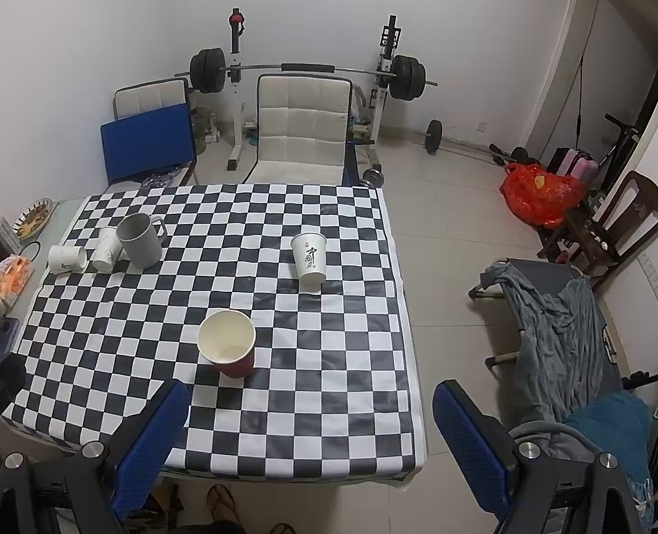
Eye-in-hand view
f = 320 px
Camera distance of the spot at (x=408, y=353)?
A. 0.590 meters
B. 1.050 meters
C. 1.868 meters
A
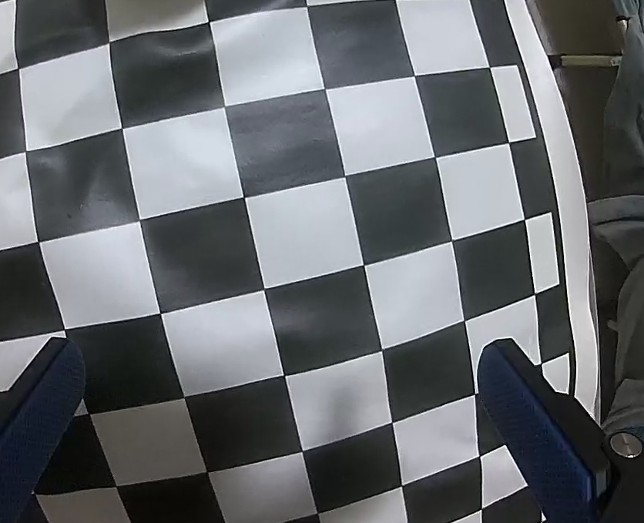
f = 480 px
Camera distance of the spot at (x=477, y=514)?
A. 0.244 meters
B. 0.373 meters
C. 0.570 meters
A
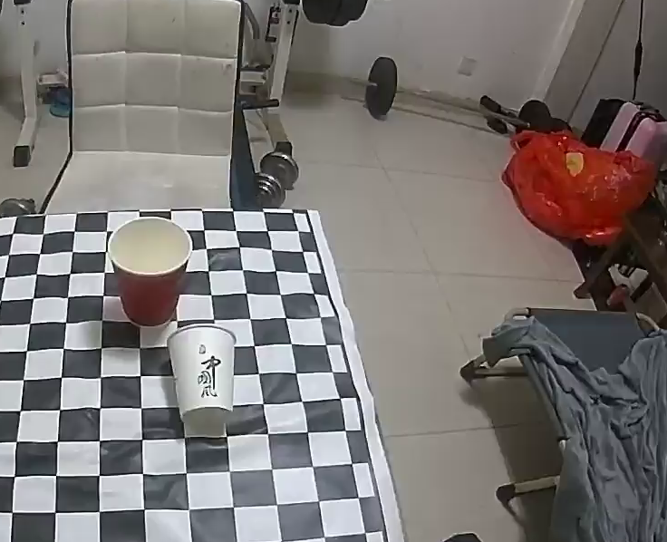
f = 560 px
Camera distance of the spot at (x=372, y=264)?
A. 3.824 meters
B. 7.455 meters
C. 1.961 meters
C
